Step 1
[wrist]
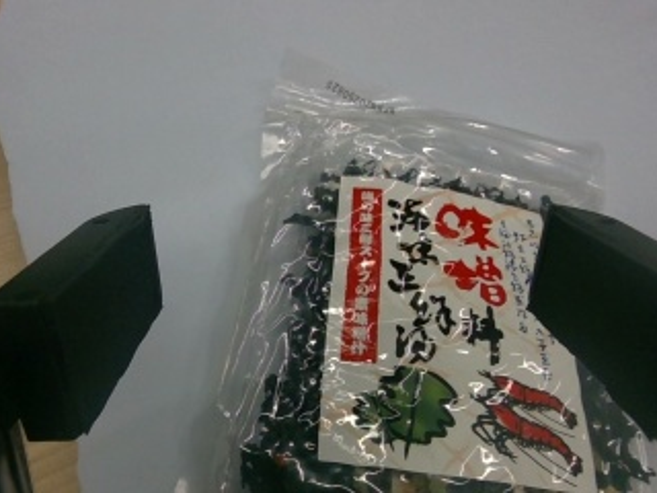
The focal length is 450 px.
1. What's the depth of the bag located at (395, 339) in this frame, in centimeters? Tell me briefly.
Looks like 17 centimetres.
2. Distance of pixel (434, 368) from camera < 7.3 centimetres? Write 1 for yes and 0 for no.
0
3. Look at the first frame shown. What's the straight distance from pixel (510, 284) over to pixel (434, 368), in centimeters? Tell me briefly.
roughly 5 centimetres
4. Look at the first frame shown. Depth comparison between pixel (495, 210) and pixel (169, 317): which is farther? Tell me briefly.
Probably pixel (495, 210).
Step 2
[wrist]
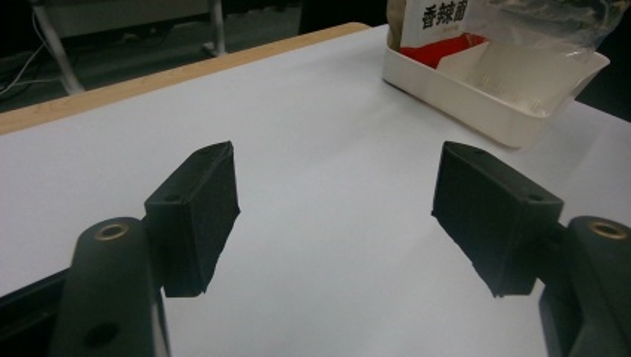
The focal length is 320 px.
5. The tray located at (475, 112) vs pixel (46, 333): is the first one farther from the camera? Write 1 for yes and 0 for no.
1
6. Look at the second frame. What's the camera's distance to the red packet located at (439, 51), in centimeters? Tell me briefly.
Depth: 44 centimetres.
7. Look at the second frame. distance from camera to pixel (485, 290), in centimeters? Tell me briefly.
I'd say 25 centimetres.
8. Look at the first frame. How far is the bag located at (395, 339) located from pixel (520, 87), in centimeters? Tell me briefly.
roughly 21 centimetres
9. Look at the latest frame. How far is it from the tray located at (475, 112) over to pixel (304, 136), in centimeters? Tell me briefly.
The distance is about 21 centimetres.
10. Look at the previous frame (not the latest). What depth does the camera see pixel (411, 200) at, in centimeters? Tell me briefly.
Pixel (411, 200) sits about 20 centimetres away.
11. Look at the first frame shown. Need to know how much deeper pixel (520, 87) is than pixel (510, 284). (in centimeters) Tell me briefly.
Pixel (520, 87) is 10 centimetres farther back.
